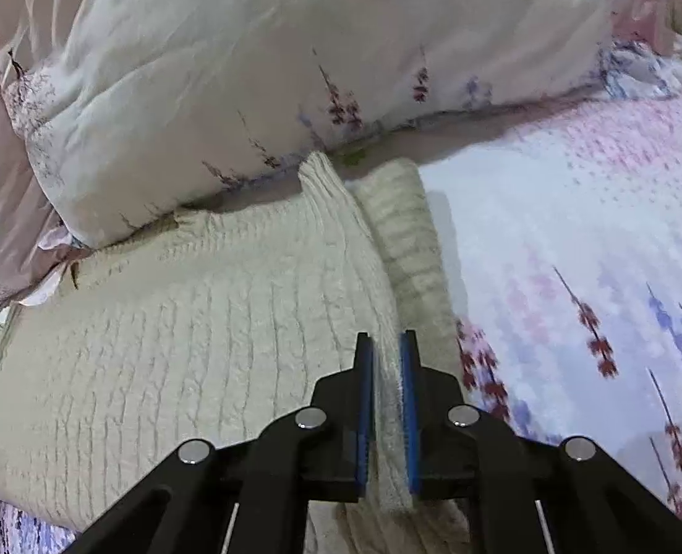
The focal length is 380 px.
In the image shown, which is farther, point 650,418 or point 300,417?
point 650,418

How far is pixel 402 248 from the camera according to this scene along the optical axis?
16.8cm

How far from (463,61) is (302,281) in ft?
0.548

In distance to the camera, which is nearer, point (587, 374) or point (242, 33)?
point (587, 374)

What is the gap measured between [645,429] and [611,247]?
0.311 ft

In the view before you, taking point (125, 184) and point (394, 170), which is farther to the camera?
point (125, 184)

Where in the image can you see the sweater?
(191, 342)

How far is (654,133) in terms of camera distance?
187 millimetres

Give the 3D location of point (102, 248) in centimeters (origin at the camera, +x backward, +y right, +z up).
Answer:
(-34.1, -25.1, 2.5)

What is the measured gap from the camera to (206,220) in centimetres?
27.8

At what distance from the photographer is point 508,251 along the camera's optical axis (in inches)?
7.19

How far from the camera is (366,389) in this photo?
0.094m

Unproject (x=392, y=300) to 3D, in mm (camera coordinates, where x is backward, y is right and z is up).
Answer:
(-145, 20, -9)

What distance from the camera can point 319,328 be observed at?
0.161 m

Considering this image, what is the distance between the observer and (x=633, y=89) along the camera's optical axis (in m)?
0.217

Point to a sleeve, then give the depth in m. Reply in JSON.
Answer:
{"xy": [411, 243], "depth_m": 0.170}

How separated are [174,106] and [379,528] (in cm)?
24.8

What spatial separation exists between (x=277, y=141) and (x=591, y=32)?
24.2 centimetres

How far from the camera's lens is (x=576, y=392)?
12.8 cm
